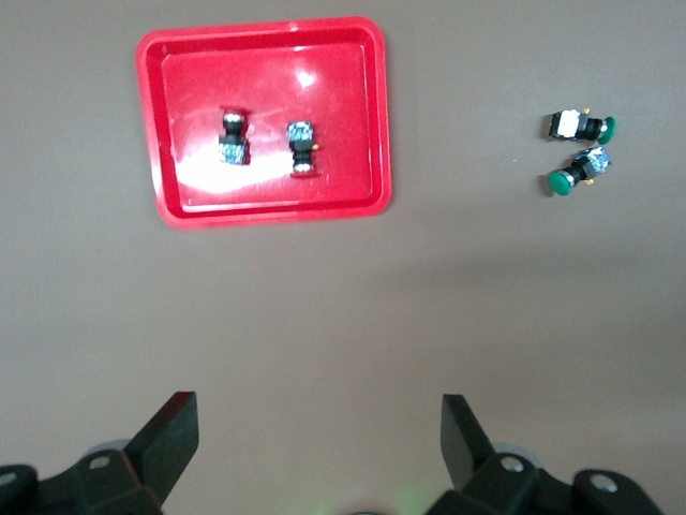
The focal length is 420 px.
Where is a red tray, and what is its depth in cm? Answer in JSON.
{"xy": [315, 70], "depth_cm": 58.3}
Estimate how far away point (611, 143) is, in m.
0.61
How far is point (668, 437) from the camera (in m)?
0.70
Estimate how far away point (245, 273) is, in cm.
63.7
